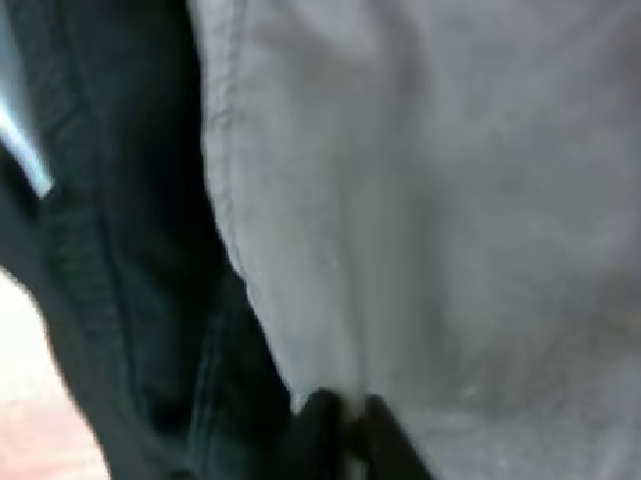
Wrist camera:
sideways move to the denim seen at (82,210): 5.6 centimeters left
Image up/down needed from the gripper axis for the denim seen at (82,210): Up
